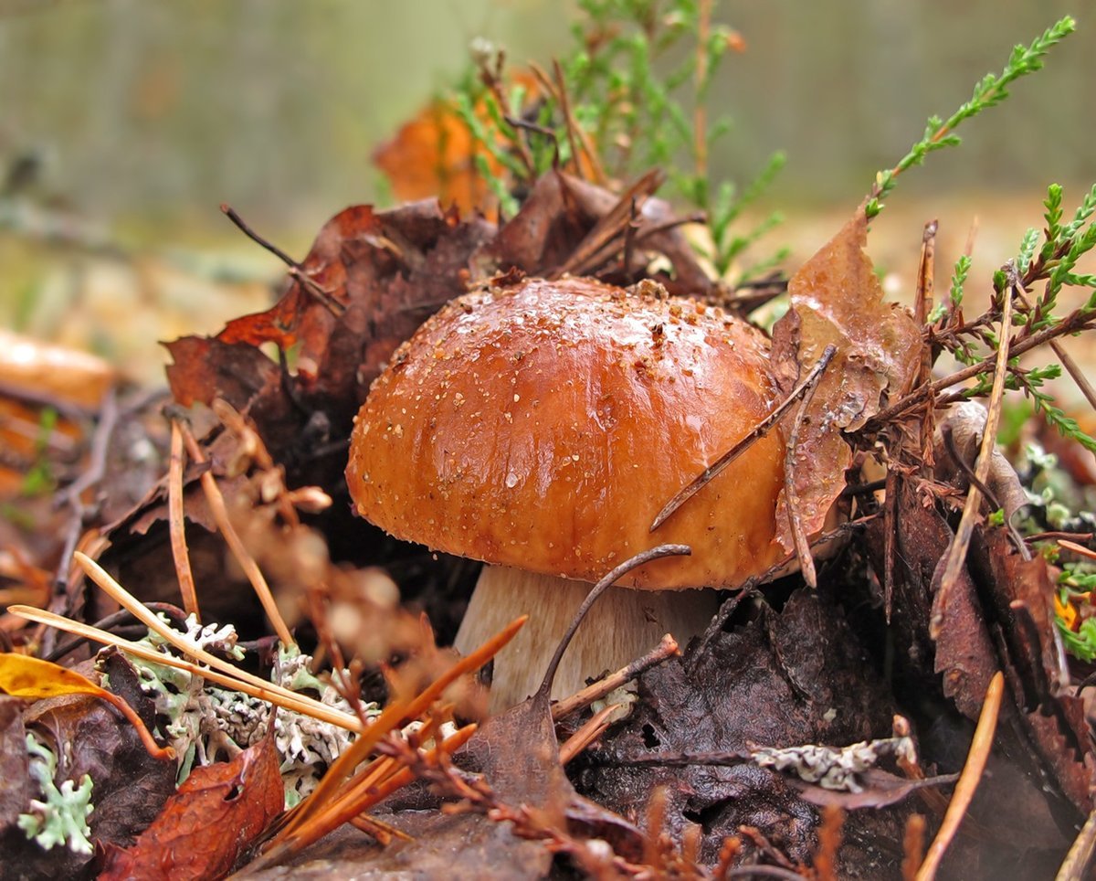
Operator: Estimate the camera's range to the dry stick at pixel 981,470.
Robot: 6.7 inches.
Operator: Does the mushroom at pixel 574,462 measure less than 4 inches from side to side? True or false?
Robot: True.
Operator: Along its longest axis, how long is the curled dry leaf at pixel 851,371?
Robot: 1.9 inches.
